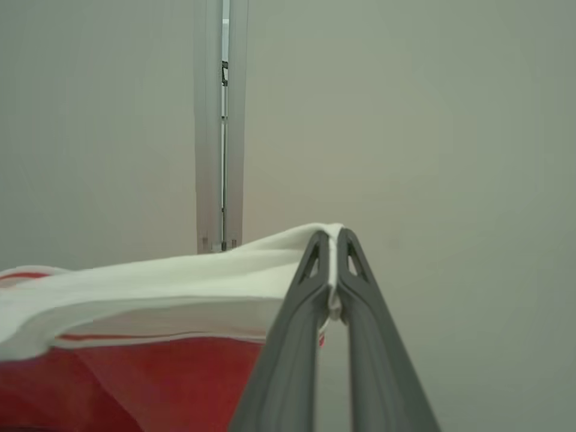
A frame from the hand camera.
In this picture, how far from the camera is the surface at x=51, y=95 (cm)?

52.3 centimetres

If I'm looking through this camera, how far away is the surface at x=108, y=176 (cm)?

53.1 centimetres

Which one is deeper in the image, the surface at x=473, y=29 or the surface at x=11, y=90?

the surface at x=11, y=90

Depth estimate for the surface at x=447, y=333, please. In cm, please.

45.7 centimetres

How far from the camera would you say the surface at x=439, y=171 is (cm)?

41.8 centimetres

